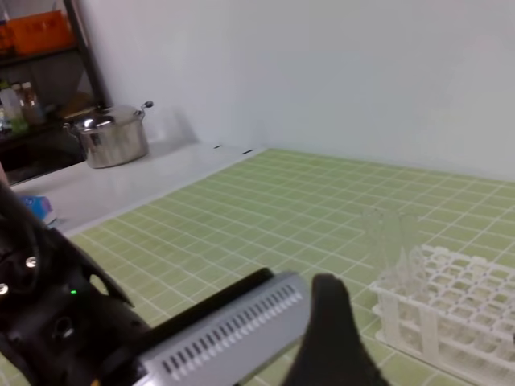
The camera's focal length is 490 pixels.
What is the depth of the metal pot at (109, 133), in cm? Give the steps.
Real span ≈ 18.7 cm
Edges: (109, 107), (118, 164)
Apparent span = sqrt((118 - 109)^2 + (164 - 107)^2) = 58 px
Depth = focal length * real span / apparent span = 490 * 18.7 / 58 = 158.0 cm
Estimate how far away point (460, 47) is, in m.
0.802
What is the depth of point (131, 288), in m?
0.727
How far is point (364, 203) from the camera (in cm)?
85.3
